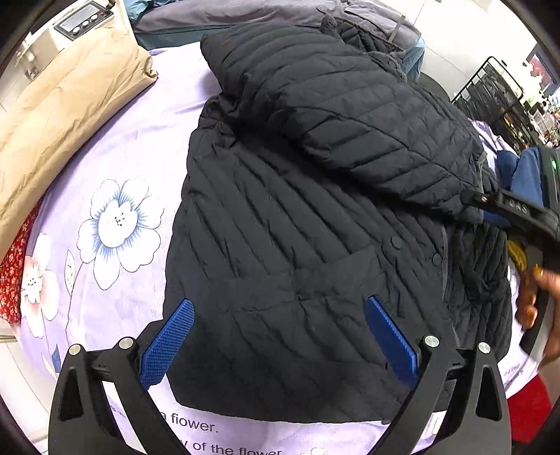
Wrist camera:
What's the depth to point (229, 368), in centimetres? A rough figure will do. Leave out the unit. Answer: 15
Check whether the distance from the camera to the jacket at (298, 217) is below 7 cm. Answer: nope
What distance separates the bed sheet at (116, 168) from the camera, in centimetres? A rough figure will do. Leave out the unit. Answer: 20
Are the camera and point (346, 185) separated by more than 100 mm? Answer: yep
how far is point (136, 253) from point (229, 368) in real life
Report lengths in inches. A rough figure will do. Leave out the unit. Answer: 5
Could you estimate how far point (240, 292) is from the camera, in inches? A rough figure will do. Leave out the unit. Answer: 7
